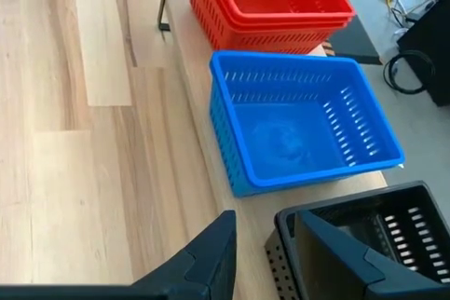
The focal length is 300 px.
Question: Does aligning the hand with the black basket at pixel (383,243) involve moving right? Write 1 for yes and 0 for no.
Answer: 1

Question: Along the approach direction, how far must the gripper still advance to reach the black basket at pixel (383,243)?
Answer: roughly 0.147 m

